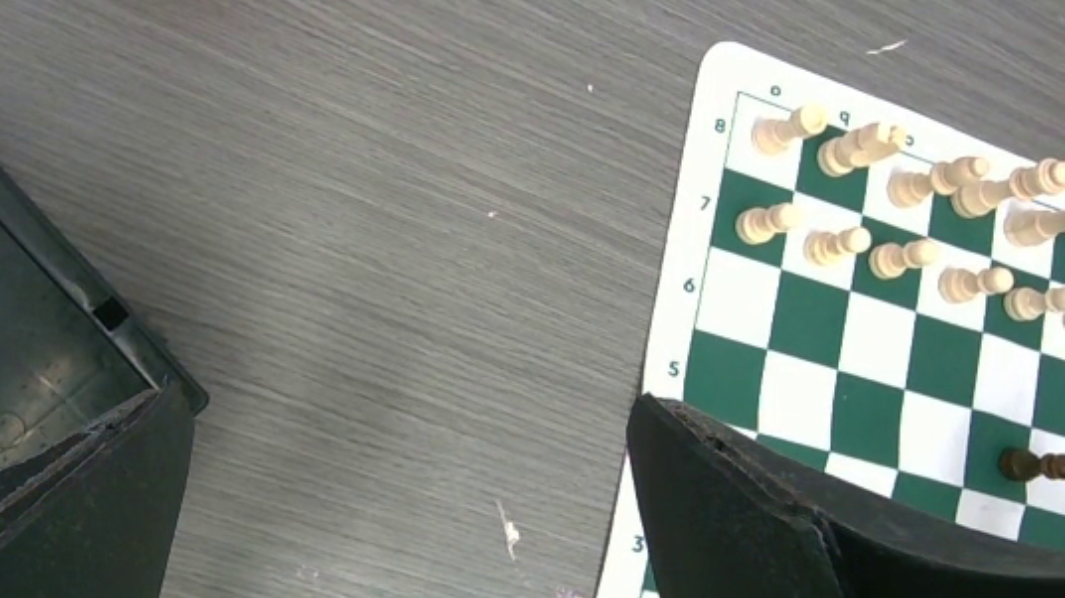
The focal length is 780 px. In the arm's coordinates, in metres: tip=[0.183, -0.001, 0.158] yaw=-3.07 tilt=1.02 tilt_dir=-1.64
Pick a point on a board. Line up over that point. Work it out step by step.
Board: at (895, 386)
Going straight down, the gripper lands at: (328, 419)
Offset right in the image: about 0.254 m
Offset up in the image: about 0.013 m
Image right, in the arm's axes = (cos(yaw), sin(yaw)) = (cos(-3.07), sin(-3.07)) = (-0.997, -0.072)
Image up, in the arm's axes = (-sin(yaw), cos(yaw)) = (0.072, -0.997)
Move = offset right * image right + offset up * image up = 0.254 * (-0.997, -0.072) + 0.013 * (0.072, -0.997) = (-0.252, -0.031) m
Goal = tip + move = (0.183, -0.001) + (-0.252, -0.031) = (-0.069, -0.032) m
Length of the move = sqrt((-0.252)^2 + (-0.031)^2) = 0.254 m
Lined up before the move (within 0.02 m)? 0.254 >= 0.02, so no
